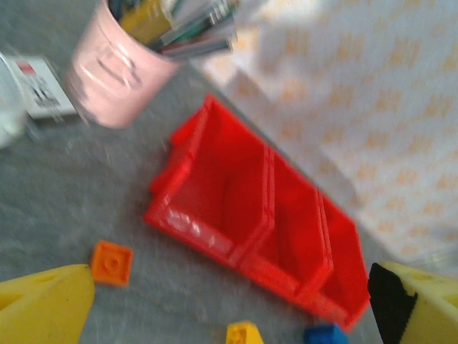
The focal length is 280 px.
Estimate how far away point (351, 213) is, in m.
0.77
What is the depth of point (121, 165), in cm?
31.5
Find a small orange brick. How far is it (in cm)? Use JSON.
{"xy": [111, 262], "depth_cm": 24.6}
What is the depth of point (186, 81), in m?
0.49
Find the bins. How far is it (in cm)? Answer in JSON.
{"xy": [250, 215], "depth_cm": 35.3}
